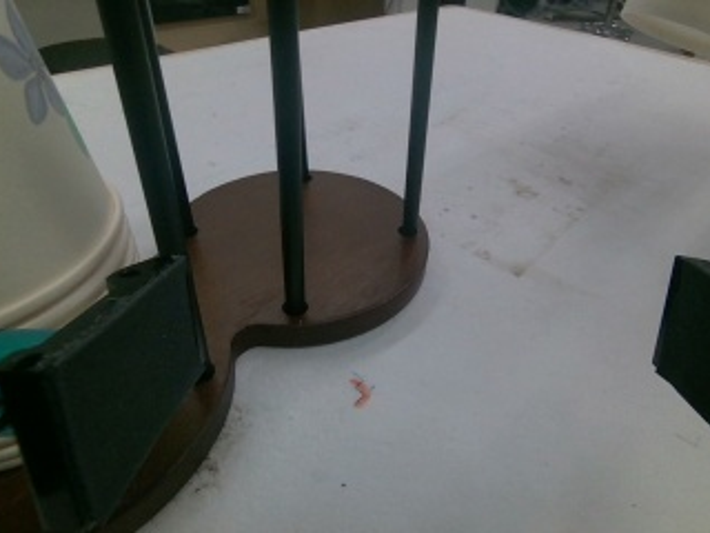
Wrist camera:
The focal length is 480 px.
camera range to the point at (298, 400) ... 6 inches
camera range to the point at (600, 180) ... 11 inches
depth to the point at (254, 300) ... 7 inches
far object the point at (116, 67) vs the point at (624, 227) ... the point at (624, 227)
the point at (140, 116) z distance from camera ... 4 inches
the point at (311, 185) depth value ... 9 inches
